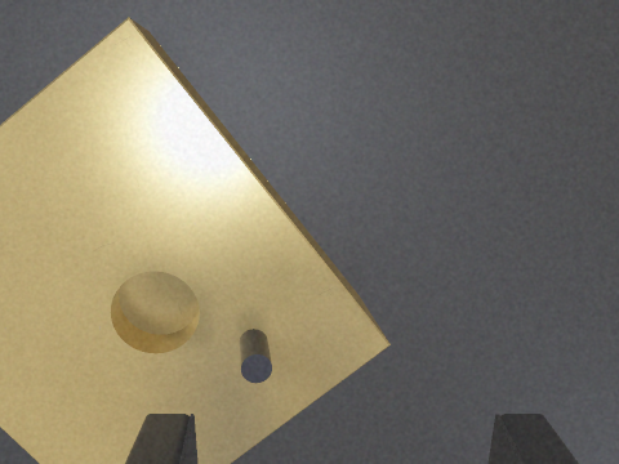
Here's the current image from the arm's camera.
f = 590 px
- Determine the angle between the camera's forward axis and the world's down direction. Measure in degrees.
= 16
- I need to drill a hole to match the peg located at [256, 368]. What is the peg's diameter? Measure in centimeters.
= 0.8
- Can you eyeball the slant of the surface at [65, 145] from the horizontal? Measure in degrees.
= 0
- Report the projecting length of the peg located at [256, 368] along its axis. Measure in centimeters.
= 1.6
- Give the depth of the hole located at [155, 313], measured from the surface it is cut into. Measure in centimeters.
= 1.3
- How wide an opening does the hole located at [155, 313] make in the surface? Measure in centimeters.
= 2.4
